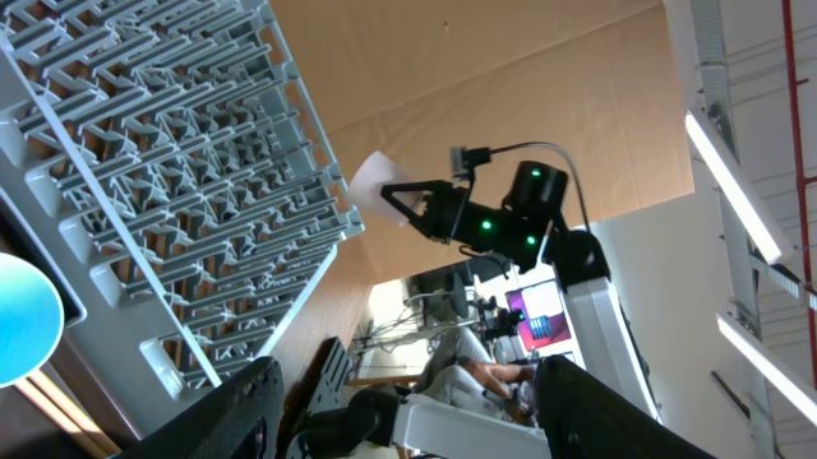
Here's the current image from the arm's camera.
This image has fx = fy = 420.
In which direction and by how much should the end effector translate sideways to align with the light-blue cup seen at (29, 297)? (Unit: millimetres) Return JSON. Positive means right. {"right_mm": -232}
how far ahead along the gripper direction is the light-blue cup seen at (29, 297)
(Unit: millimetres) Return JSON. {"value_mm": 135}
